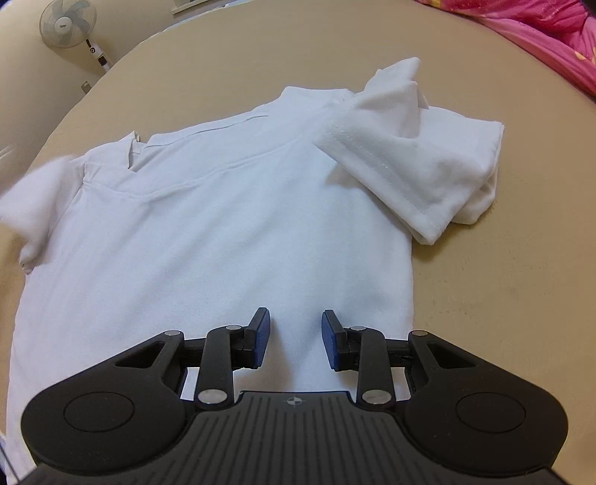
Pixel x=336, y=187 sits 6.8 inches from the camera.
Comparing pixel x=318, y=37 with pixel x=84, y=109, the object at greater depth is pixel x=84, y=109.
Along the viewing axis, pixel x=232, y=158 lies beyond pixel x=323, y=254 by 2.3 inches.
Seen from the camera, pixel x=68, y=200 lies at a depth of 11.4 inches.
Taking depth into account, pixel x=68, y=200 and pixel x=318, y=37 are 19.5 inches apart.
